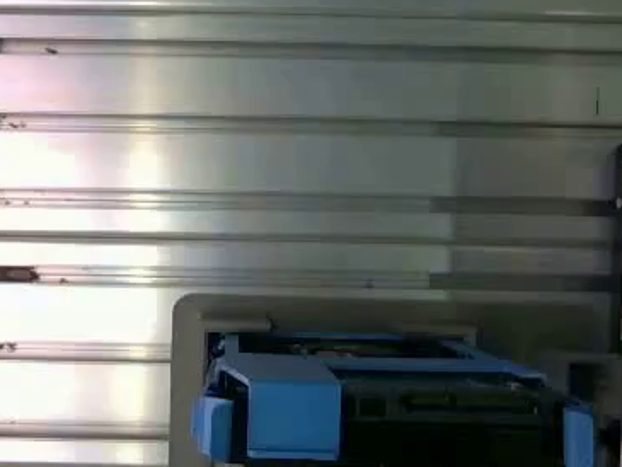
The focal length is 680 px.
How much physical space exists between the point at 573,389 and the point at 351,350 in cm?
11.7

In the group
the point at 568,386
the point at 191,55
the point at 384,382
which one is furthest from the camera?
the point at 191,55

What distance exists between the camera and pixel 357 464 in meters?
0.196

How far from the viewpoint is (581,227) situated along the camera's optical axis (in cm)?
37.2

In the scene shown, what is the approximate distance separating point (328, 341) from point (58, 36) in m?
0.211

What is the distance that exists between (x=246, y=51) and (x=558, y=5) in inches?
6.62

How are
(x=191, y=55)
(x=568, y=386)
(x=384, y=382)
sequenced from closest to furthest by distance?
(x=384, y=382) < (x=568, y=386) < (x=191, y=55)

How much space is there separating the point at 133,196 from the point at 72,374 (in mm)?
97

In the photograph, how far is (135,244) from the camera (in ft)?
1.134

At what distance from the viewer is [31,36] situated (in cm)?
34.3

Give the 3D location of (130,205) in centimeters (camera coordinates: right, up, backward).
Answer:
(-9.4, 1.5, -34.6)

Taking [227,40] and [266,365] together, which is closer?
[266,365]

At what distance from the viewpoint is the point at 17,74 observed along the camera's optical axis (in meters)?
0.341

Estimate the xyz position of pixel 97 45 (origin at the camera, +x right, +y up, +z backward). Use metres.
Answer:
(-0.113, 0.100, -0.348)

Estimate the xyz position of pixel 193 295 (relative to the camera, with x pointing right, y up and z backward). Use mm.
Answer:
(-60, -32, -341)

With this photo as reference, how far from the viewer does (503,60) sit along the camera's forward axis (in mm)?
370

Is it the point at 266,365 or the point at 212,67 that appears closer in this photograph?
the point at 266,365

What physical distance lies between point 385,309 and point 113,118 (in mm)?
174

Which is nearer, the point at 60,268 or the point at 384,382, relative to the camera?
the point at 384,382

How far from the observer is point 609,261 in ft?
1.224

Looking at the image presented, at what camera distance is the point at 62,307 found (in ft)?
1.116

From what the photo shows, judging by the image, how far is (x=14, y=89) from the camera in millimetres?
340

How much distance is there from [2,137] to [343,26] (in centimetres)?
18.9
